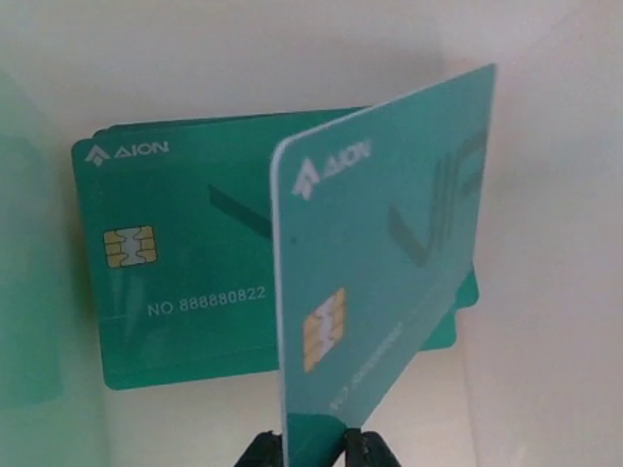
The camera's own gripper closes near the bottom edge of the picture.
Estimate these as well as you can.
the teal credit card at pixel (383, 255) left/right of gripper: right
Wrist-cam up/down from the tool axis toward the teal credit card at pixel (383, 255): up
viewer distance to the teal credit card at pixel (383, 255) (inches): 4
